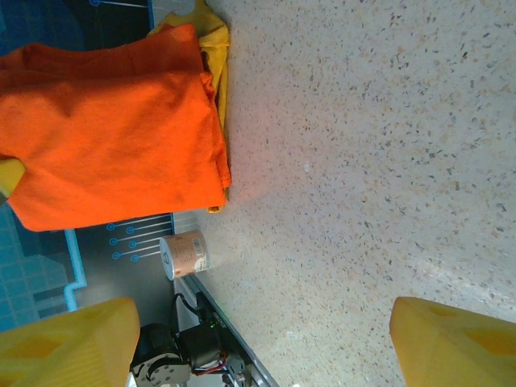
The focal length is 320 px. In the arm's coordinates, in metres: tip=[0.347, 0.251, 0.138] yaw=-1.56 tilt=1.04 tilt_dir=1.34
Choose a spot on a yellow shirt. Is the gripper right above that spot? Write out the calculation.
Yellow shirt: pixel (214, 47)
Spot straight below the gripper: (482, 230)
Offset right in the picture ≈ -0.273 m
Offset up in the picture ≈ 0.130 m
Picture right, in the arm's axes = (cos(yaw), sin(yaw)) = (cos(-1.56), sin(-1.56)) = (0.011, -1.000)
Picture up, in the arm's axes = (-sin(yaw), cos(yaw)) = (1.000, 0.011)
Move = offset right * picture right + offset up * picture up = -0.273 * (0.011, -1.000) + 0.130 * (1.000, 0.011) = (0.127, 0.274) m
New position = tip + move = (0.347, 0.251) + (0.127, 0.274) = (0.474, 0.525) m
Distance to move = sqrt(0.127^2 + 0.274^2) = 0.302 m
Lined up (within 0.02 m)? 0.302 >= 0.02, so no
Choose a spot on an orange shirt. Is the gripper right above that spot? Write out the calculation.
Orange shirt: pixel (112, 153)
Spot straight below the gripper: (482, 230)
Offset right in the picture ≈ -0.305 m
Offset up in the picture ≈ 0.021 m
Picture right, in the arm's axes = (cos(yaw), sin(yaw)) = (cos(-1.56), sin(-1.56)) = (0.011, -1.000)
Picture up, in the arm's axes = (-sin(yaw), cos(yaw)) = (1.000, 0.011)
Move = offset right * picture right + offset up * picture up = -0.305 * (0.011, -1.000) + 0.021 * (1.000, 0.011) = (0.018, 0.305) m
New position = tip + move = (0.347, 0.251) + (0.018, 0.305) = (0.365, 0.556) m
Distance to move = sqrt(0.018^2 + 0.305^2) = 0.306 m
Lined up (within 0.02 m)? 0.306 >= 0.02, so no
